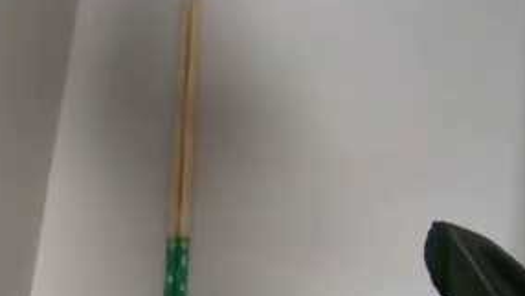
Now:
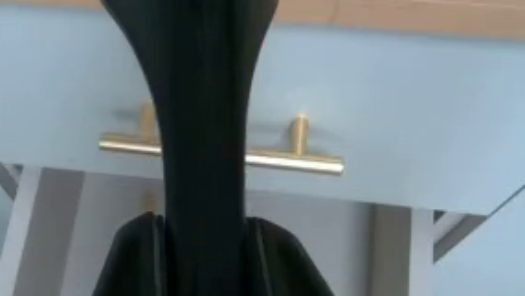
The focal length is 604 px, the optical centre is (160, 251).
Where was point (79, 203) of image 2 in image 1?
[75, 9]
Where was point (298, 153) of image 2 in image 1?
out of view
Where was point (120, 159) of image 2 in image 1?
out of view
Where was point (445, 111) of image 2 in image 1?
out of view
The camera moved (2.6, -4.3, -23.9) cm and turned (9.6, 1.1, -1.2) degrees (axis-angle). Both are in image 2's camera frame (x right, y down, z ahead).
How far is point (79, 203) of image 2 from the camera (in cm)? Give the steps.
In image 1: (75, 9)
Lens distortion: small
Corrected for the turn = (75, 9) rotated by (-9.6, -1.1, 1.2) degrees = (72, 118)
Shift in y = 118 - 203 = -85 px
Pixels from centre = 118 - 251 = -133 px
Depth = (focal length × move down - pixels from centre × move ahead) / shift = (604 × (-4.3) - (-133) × (-23.9)) / (-85) = (-2597.2 - 3178.7) / (-85) = -5775.9 / (-85) = 68.0 cm
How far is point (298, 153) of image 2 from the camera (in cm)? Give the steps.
In image 1: out of view, so can't triangulate
Estimated depth ≈ 39.0 cm
